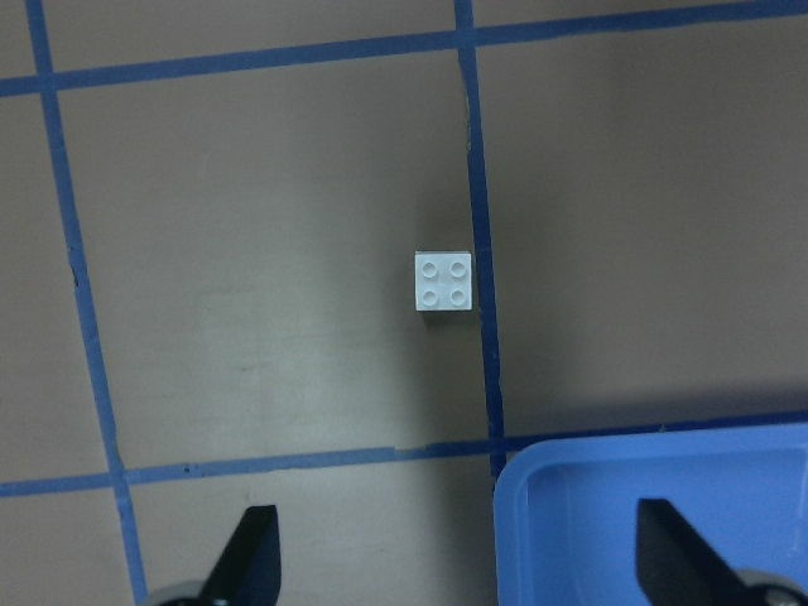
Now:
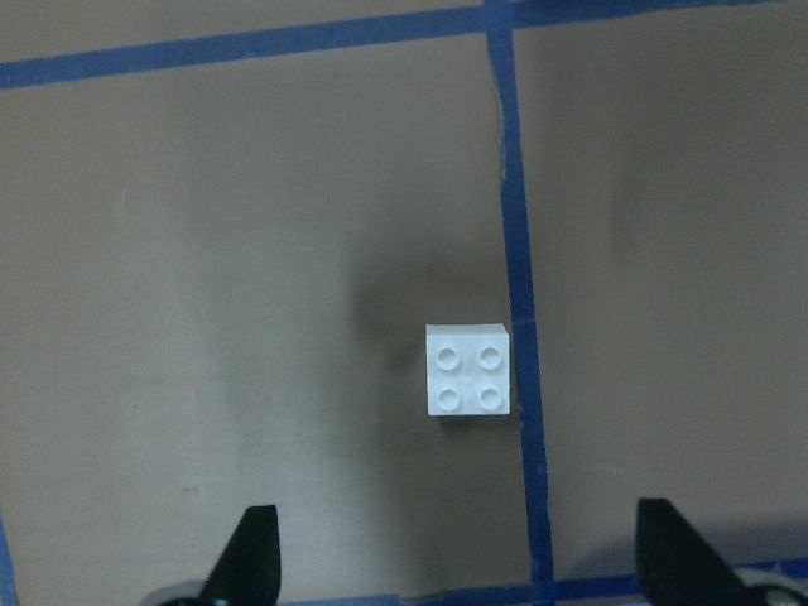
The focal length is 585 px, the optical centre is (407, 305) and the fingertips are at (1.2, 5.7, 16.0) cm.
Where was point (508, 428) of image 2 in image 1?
[471, 326]
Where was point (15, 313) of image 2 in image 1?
[124, 242]
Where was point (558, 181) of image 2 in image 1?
[507, 152]
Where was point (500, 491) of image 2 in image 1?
[466, 371]
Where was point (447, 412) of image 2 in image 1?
[428, 307]
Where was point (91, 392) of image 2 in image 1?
[177, 299]
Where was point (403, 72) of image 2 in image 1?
[401, 75]
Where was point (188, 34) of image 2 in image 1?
[253, 47]
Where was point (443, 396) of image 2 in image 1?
[425, 296]
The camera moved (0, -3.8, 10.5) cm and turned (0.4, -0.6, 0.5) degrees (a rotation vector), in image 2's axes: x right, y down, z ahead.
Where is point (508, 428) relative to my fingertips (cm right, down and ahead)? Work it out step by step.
Same point in image 1: (471, 326)
Lens distortion: small
With the camera's turn undone = (471, 326) rotated by (-0.4, 0.6, -0.5) degrees = (477, 330)
Disparity in y = 330 - 428 = -98 px
Pixels from centre = 330 - 305 = 25 px
Depth = (focal length * move down - pixels from centre * move ahead) / disparity = (585 * (-3.8) - 25 * 10.5) / (-98) = (-2223 - 262.5) / (-98) = -2485.5 / (-98) = 25.4 cm
Right of the camera = (x - centre x) * depth / focal length = (508 - 407) * 25.4 / 585 = 4.4 cm
Down from the camera = (y - centre y) * depth / focal length = (428 - 305) * 25.4 / 585 = 5.3 cm
Offset = (right, down, depth) - fingertips = (4.4, 5.3, 25.4) - (1.2, 5.7, 16.0) = (3.2, -0.4, 9.4) cm
Between the fingers? no
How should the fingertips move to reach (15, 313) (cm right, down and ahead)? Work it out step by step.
Same point in image 1: (124, 242)
Lens distortion: small
With the camera's turn undone = (124, 242) rotated by (-0.4, 0.6, -0.5) degrees = (131, 249)
Disparity in x = 131 - 15 = 116 px
Pixels from centre = 131 - 407 = -276 px
Depth = (focal length * move right - pixels from centre * move ahead) / disparity = (585 * 0 - (-276) * 10.5) / 116 = (0 - (-2898)) / 116 = 2898 / 116 = 25.0 cm
Right of the camera = (x - centre x) * depth / focal length = (15 - 407) * 25.0 / 585 = -16.8 cm
Down from the camera = (y - centre y) * depth / focal length = (313 - 305) * 25.0 / 585 = 0.3 cm
Offset = (right, down, depth) - fingertips = (-16.8, 0.3, 25.0) - (1.2, 5.7, 16.0) = (-18.0, -5.4, 9.0) cm
Between the fingers? no
